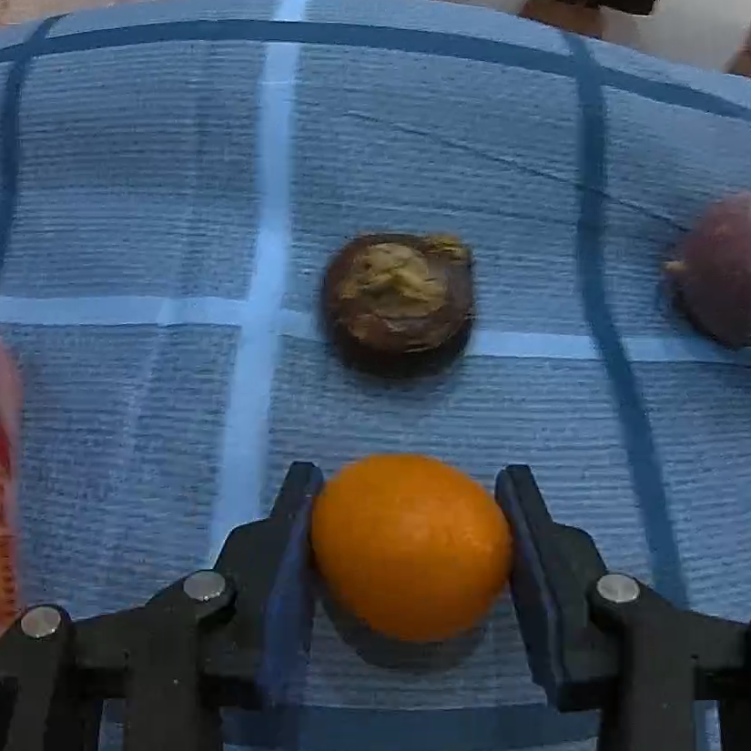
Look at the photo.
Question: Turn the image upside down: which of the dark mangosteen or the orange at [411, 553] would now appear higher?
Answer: the orange

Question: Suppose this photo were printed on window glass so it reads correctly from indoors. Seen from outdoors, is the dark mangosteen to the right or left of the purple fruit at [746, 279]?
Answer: right

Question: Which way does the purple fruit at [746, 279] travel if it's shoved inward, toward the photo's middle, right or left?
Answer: left

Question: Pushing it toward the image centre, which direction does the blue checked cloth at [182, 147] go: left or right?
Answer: right

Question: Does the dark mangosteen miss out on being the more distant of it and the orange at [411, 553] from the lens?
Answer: no

